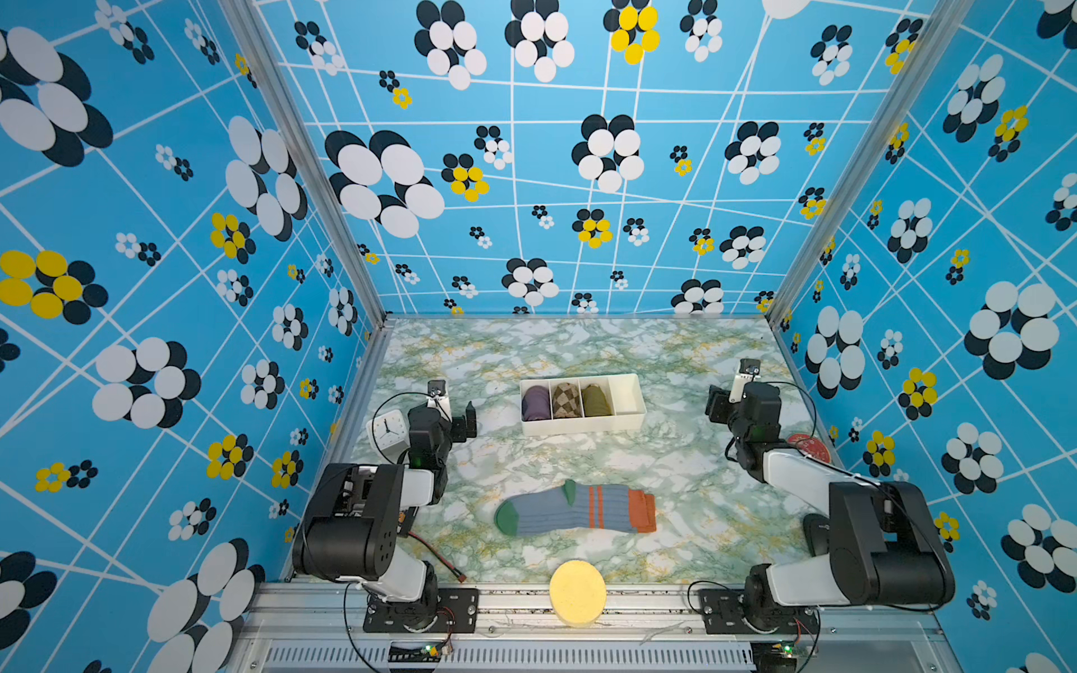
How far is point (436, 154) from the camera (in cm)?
90.3
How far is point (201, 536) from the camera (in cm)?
64.9
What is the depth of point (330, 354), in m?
1.021
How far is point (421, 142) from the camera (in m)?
0.891
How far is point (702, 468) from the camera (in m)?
0.922
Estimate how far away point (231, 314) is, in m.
0.712
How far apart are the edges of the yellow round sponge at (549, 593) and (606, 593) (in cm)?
10.2
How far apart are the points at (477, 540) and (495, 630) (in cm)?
15.8
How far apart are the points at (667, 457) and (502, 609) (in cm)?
46.5
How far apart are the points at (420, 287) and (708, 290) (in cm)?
83.0
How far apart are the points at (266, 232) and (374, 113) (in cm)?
32.2
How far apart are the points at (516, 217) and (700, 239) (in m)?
0.480
